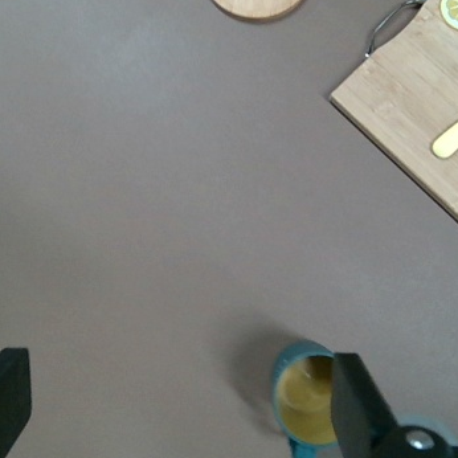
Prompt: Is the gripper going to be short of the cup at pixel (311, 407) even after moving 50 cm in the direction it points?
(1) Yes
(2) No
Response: 2

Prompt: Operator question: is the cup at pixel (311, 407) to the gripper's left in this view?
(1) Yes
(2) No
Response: 2

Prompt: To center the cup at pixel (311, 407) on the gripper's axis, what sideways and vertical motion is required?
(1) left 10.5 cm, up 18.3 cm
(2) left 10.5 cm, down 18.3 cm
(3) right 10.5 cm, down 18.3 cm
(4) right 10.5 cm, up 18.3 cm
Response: 3

